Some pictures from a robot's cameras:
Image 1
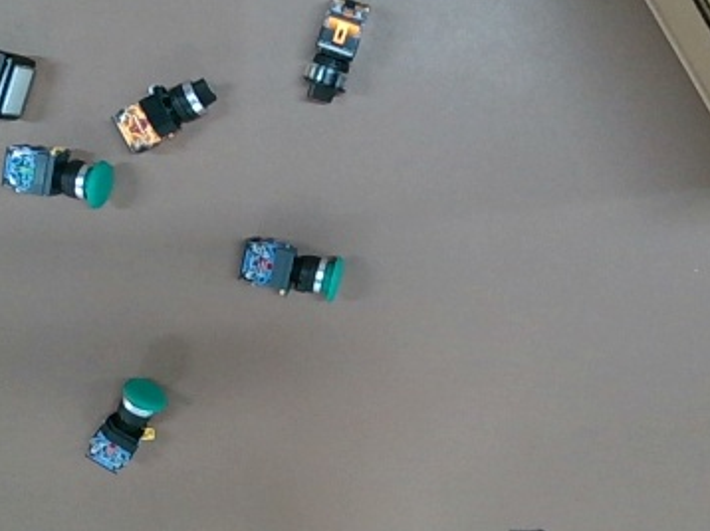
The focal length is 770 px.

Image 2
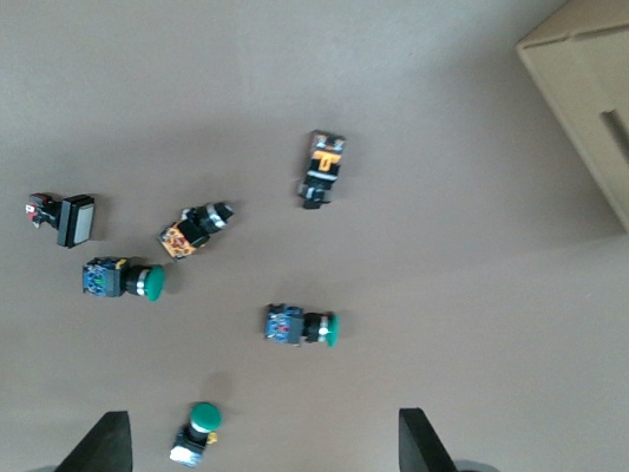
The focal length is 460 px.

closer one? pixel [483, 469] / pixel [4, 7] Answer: pixel [4, 7]
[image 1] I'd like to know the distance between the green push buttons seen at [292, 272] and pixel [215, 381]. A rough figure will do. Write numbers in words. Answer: five inches
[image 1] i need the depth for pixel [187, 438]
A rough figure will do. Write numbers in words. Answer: twenty-six inches
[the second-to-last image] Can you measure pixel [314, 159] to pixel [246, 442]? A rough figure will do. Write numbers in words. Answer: ten inches
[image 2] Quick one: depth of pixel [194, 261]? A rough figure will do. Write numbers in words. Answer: nineteen inches
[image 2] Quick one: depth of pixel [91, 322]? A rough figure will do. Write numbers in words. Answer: twenty inches
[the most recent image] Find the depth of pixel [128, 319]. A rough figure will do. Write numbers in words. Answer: twenty inches
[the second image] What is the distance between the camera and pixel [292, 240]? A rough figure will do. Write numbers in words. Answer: nineteen inches
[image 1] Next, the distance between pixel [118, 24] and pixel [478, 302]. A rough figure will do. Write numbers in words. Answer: fourteen inches
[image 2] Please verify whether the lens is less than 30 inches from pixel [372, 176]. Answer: yep
